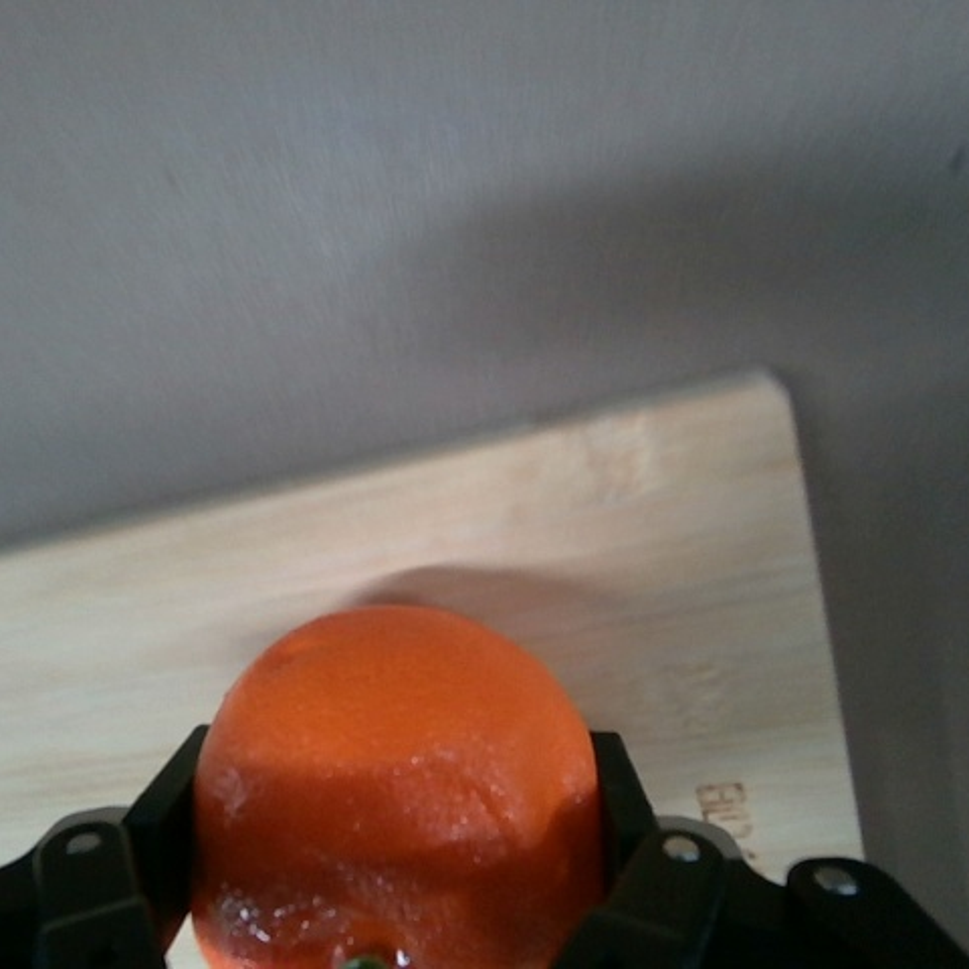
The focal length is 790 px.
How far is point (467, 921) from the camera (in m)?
0.114
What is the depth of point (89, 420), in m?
0.183
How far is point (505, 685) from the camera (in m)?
0.131
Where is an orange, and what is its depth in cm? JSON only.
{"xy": [398, 782], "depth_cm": 11.8}
